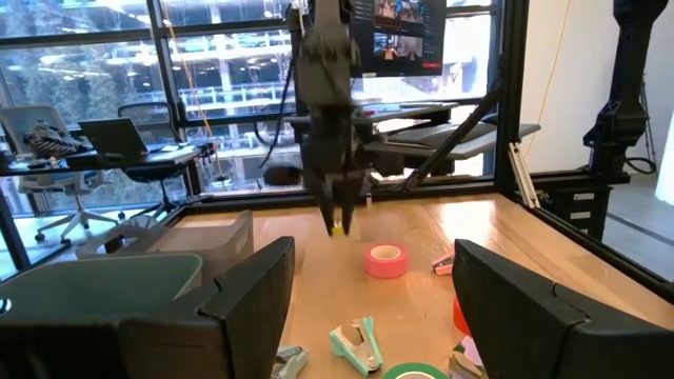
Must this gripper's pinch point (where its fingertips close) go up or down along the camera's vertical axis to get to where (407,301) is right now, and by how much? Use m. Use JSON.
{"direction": "down", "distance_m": 0.111}

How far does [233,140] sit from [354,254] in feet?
10.49

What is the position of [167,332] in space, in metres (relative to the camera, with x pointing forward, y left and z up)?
(0.043, 0.022, -0.018)

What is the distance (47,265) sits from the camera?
1.243 feet

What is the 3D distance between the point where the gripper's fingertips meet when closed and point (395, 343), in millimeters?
273

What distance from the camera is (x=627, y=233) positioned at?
7.122 feet

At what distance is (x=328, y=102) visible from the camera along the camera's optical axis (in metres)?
0.39

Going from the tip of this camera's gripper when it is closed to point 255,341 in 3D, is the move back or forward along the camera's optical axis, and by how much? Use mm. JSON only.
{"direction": "back", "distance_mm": 36}

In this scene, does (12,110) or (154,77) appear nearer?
(12,110)

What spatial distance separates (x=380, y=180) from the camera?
0.83 m

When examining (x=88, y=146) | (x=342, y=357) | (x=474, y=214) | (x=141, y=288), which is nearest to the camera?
(x=342, y=357)

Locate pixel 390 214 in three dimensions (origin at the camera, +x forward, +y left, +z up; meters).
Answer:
(0.683, -0.100, -0.043)

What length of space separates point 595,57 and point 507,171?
282.4cm

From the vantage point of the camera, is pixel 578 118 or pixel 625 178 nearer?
pixel 625 178

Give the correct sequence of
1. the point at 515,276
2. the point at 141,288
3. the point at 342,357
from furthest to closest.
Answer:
the point at 141,288 → the point at 342,357 → the point at 515,276

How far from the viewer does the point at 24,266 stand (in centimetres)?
258.7

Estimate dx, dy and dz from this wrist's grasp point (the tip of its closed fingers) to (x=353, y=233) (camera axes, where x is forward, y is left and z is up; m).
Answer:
(0.500, -0.013, -0.053)

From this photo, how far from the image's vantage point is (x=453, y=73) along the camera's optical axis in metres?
3.34

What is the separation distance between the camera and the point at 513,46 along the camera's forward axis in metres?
0.67

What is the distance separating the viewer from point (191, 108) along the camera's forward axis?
11.239ft

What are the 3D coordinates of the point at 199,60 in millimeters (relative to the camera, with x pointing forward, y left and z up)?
(3303, 1371, 1291)

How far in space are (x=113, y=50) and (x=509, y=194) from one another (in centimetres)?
372.9

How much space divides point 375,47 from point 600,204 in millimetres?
819

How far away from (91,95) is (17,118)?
2.756ft

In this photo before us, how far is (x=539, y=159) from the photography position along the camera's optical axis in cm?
296.9

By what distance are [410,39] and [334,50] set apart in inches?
41.21
